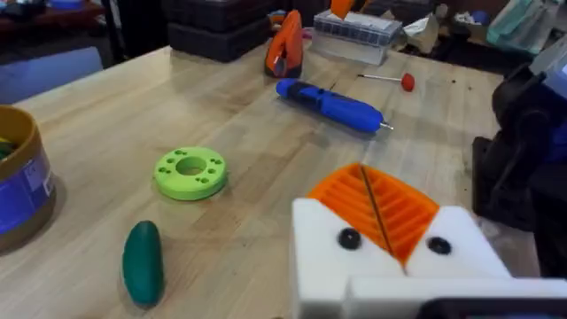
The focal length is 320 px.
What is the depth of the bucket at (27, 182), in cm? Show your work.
True size ≈ 12.7 cm
Opposite edges: (27, 113), (27, 238)
Size in pixels = 238 - 113 = 125 px
Depth = focal length × true size / size in pixels = 320 × 12.7 / 125 = 32.5 cm
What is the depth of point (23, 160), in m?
0.29
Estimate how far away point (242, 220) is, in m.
0.37
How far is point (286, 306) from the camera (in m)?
0.29
